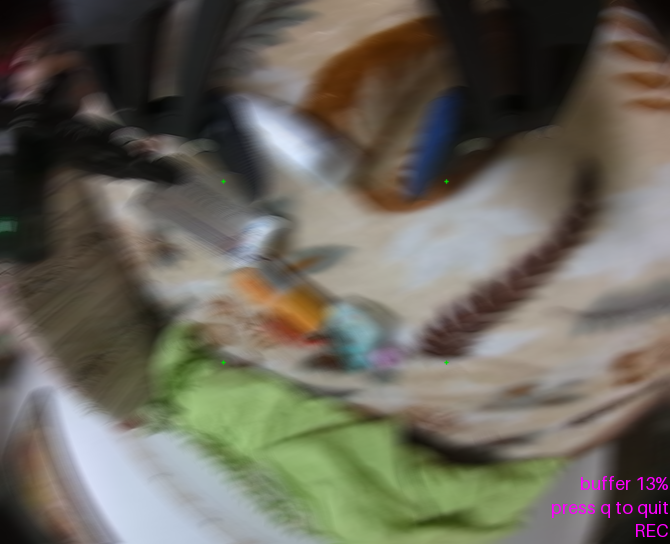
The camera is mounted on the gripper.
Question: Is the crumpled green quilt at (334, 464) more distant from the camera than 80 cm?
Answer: No

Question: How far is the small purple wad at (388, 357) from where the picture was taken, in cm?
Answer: 25.7 cm

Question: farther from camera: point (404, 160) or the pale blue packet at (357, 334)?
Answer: The pale blue packet at (357, 334)

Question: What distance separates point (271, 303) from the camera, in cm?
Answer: 25.7 cm

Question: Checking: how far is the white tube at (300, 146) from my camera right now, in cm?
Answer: 13.4 cm

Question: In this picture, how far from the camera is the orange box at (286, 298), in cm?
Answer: 24.7 cm

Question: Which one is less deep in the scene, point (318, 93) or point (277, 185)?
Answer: Point (318, 93)

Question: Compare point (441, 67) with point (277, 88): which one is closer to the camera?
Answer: Point (441, 67)

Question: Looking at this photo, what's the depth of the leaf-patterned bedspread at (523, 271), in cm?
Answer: 14.7 cm

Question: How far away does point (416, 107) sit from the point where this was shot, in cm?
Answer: 11.6 cm

